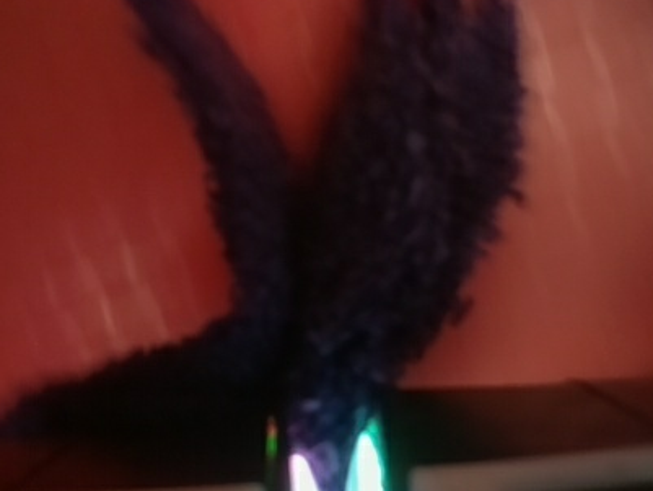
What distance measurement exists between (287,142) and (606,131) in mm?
54

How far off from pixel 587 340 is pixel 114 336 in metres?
0.088

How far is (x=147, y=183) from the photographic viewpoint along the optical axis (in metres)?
0.095

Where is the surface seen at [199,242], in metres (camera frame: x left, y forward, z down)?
(0.023, 0.096, -0.001)

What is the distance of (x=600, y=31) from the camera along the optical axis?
86 millimetres

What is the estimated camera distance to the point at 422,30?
0.082m

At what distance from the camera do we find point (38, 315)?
103mm

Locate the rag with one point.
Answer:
(381, 198)

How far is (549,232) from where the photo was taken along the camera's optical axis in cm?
9.3

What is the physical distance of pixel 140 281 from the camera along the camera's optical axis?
9.9 centimetres

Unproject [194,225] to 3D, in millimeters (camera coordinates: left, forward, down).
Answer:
(23, 96, -3)

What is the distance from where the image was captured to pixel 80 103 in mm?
93

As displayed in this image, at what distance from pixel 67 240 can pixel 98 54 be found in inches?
1.32

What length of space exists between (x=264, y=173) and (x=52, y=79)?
0.138ft

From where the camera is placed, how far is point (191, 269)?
9.7 centimetres
